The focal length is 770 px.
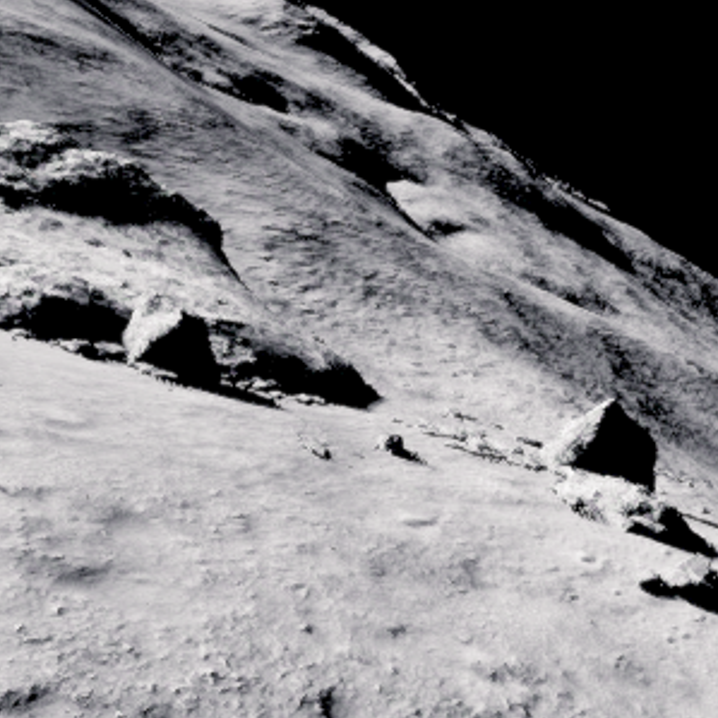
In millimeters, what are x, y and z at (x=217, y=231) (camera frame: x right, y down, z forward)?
(-8243, -6887, 44884)

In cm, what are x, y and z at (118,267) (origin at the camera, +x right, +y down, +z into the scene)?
(-962, -345, 3064)

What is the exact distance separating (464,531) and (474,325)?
56.9m

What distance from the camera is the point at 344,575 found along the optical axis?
11043 millimetres

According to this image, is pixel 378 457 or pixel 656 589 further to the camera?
pixel 378 457

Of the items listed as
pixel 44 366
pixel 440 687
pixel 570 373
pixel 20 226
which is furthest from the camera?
pixel 570 373

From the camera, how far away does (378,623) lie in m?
10.1

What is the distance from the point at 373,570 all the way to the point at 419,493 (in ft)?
15.7

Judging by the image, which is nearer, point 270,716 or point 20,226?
point 270,716

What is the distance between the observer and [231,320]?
96.3 ft

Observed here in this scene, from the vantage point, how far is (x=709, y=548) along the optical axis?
18.5 metres

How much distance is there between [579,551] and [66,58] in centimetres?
8199

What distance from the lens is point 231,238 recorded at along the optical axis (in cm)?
6059

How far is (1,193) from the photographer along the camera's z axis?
35404mm

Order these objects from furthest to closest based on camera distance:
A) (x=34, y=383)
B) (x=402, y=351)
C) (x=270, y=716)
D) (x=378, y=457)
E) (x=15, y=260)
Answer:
(x=402, y=351) → (x=15, y=260) → (x=378, y=457) → (x=34, y=383) → (x=270, y=716)

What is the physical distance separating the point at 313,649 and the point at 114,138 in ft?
218

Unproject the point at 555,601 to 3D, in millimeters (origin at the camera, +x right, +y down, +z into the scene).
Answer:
(3347, 4231, 13180)

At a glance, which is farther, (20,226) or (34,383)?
(20,226)

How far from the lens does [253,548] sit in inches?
418

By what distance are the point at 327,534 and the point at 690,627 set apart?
7097 mm

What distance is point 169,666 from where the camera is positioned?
726 cm

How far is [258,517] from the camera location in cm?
1181

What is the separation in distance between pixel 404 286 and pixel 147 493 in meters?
61.0
